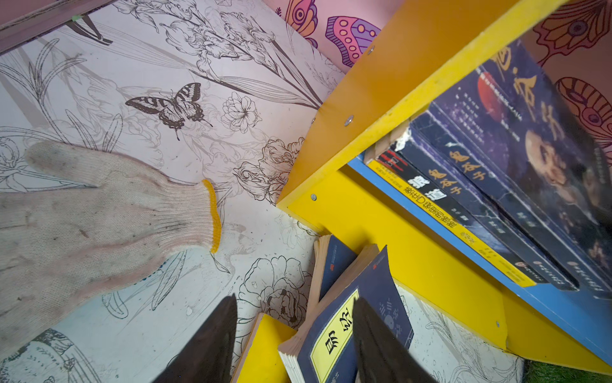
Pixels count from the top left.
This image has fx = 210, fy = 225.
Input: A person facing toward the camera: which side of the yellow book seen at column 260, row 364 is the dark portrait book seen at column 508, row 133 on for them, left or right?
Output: Left
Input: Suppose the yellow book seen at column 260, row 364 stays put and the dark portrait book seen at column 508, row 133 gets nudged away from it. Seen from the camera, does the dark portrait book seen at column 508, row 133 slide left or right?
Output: Right
